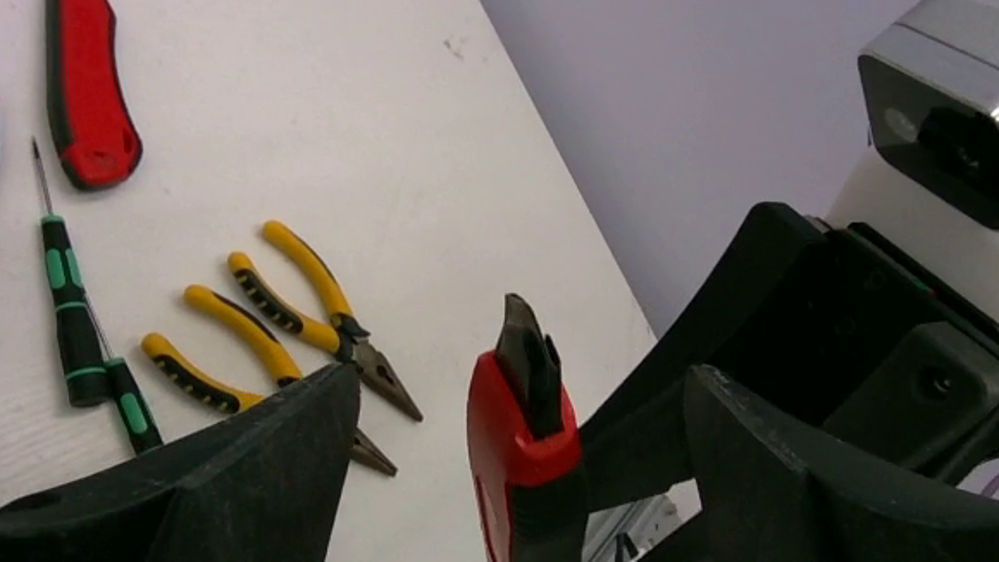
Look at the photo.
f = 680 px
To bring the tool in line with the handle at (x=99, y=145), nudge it left.
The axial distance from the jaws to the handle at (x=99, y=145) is 20.5 centimetres.
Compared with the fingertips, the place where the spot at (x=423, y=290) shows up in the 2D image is higher.
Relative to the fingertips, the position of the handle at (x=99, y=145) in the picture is higher.
